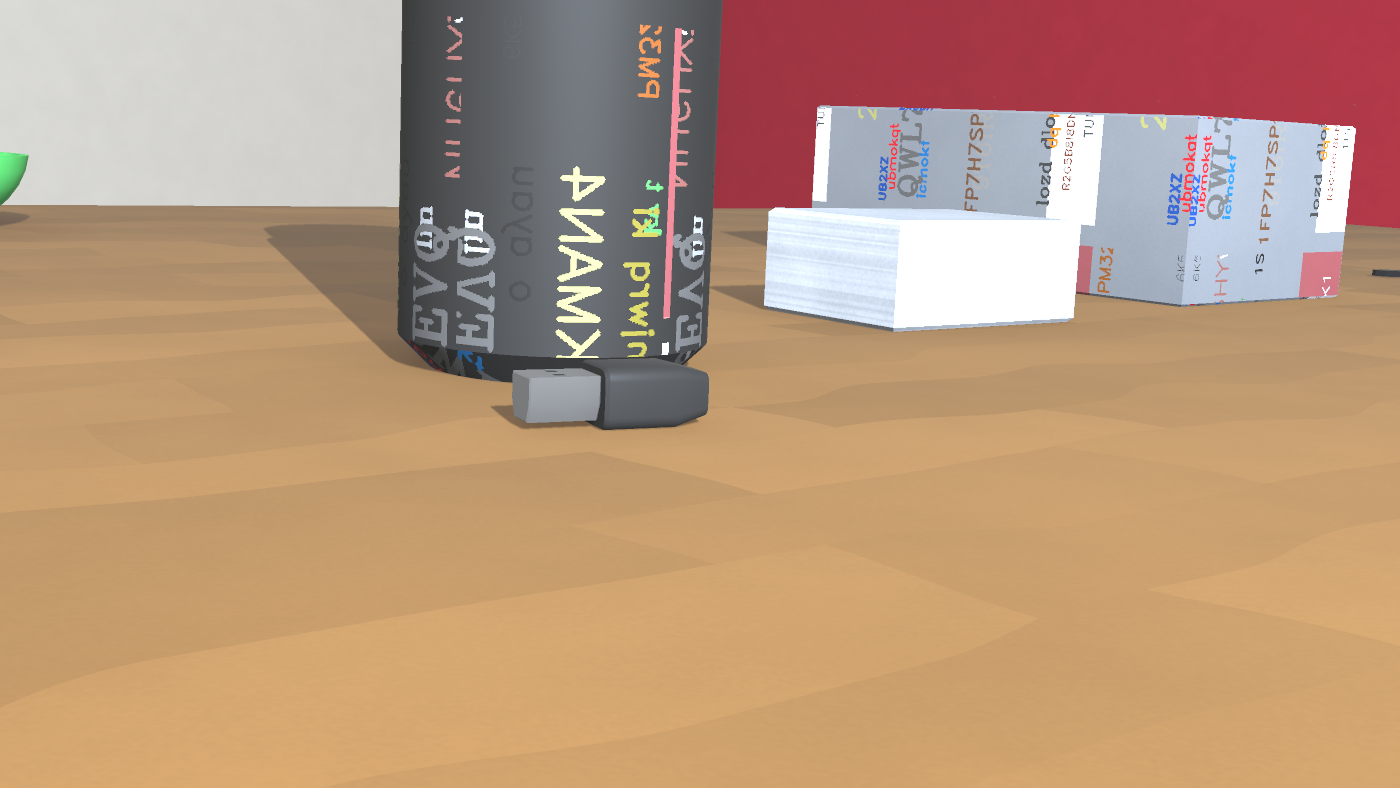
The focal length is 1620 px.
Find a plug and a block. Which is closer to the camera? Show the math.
Plug: pixel (612, 394), depth: about 25.4 cm
Block: pixel (920, 267), depth: about 40.5 cm
Depths: 25.4 < 40.5
Closer: plug
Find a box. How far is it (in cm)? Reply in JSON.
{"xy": [1123, 188], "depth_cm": 51.4}
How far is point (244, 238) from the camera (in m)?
0.603
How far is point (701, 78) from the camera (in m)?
0.300
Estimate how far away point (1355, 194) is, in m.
2.898
